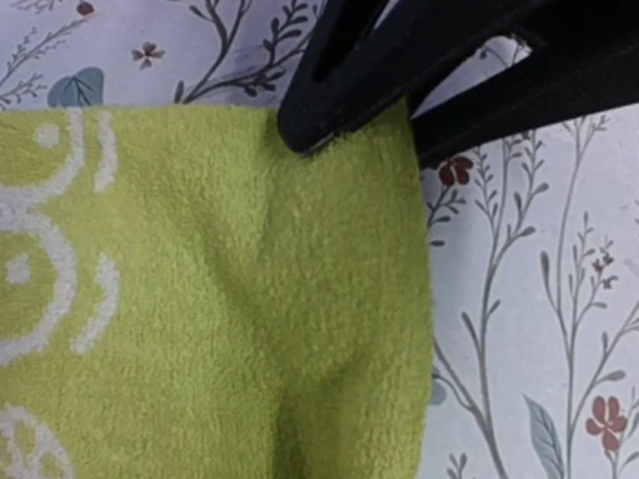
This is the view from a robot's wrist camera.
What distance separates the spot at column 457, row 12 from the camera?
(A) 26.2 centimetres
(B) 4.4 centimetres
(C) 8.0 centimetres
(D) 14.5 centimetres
(C) 8.0 centimetres
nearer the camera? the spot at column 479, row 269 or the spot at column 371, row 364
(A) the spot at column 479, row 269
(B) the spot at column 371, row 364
(B) the spot at column 371, row 364
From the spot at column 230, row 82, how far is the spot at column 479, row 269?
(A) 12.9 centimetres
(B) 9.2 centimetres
(B) 9.2 centimetres
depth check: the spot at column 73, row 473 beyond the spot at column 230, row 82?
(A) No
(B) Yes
(A) No
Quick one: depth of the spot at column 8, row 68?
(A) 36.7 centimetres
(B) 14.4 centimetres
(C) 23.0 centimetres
(B) 14.4 centimetres
